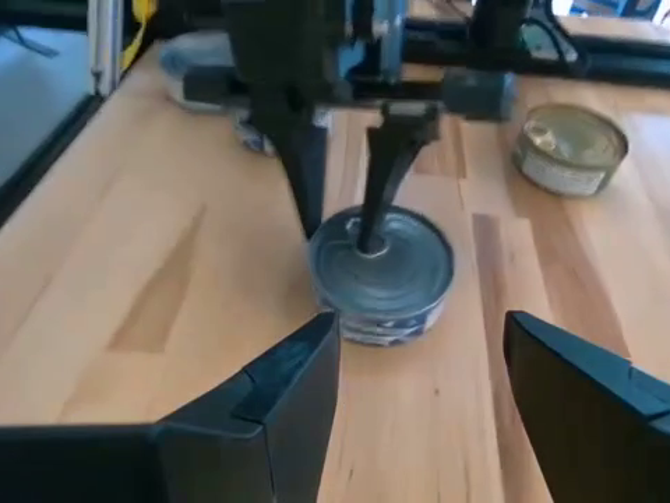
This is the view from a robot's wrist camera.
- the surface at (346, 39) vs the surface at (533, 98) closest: The surface at (346, 39).
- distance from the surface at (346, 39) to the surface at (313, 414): 6.0 in.
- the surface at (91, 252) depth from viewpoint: 12.0 in.
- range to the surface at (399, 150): 9.2 in.
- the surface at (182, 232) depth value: 12.5 in.
